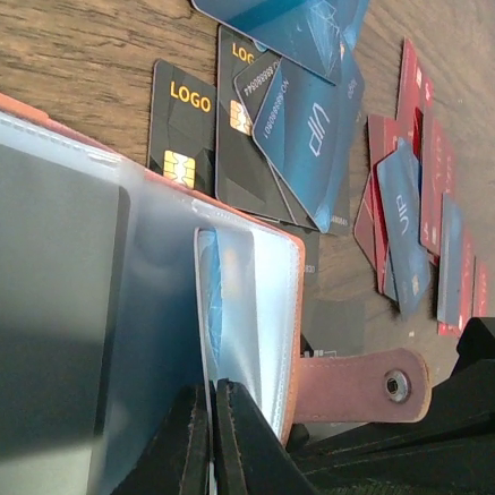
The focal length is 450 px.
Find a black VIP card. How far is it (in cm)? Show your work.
Location: (184, 102)
Opposite edges: (180, 183), (187, 74)
Size in pixels = sqrt((187 - 180)^2 + (183 - 74)^2) = 109 px
Actual size ≈ 2.9 cm
Distance = focal length * actual size / size in pixels = 450 * 2.9 / 109 = 12.0 cm
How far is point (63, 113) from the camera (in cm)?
9.1
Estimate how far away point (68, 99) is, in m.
0.092
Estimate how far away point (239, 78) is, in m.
0.133
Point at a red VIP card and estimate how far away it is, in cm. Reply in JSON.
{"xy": [480, 267], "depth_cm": 38.8}
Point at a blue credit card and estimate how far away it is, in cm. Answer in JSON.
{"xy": [287, 11], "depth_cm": 15.2}
